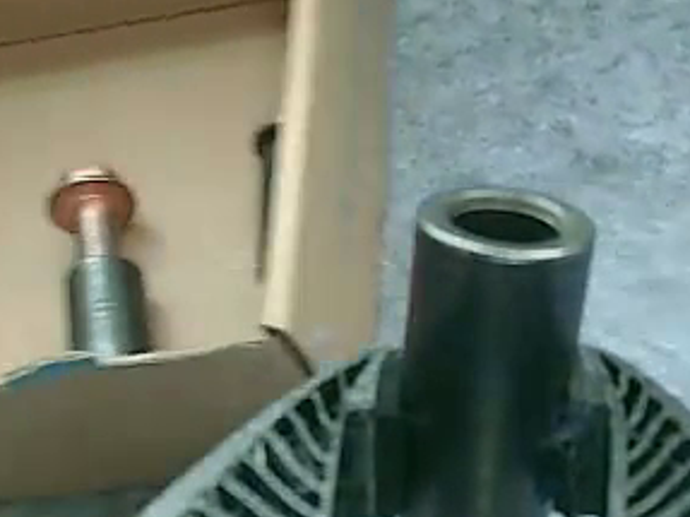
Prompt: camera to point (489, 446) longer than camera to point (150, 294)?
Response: no

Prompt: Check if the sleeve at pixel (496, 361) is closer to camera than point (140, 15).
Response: yes

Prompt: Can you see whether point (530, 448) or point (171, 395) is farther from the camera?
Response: Point (171, 395) lies farther out.

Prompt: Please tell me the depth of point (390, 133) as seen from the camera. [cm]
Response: Somewhere near 28.0 cm.

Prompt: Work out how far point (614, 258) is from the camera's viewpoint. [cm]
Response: That's 23.5 cm.

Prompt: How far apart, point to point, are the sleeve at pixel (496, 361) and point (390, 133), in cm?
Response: Somewhere around 17.8 cm.

